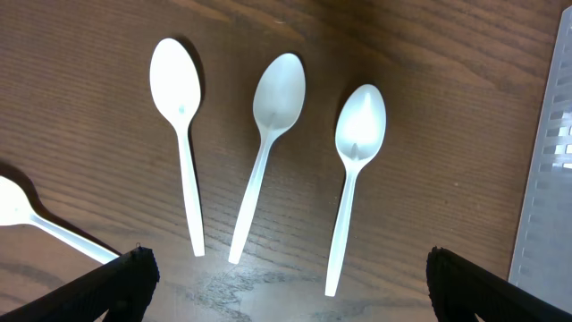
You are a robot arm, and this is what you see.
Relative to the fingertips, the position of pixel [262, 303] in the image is lower.
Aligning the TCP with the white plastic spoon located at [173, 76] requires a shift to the left.
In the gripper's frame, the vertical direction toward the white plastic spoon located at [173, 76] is up.
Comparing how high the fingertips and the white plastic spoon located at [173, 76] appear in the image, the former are lower.
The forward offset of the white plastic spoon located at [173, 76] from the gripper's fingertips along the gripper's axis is 15.7 centimetres.
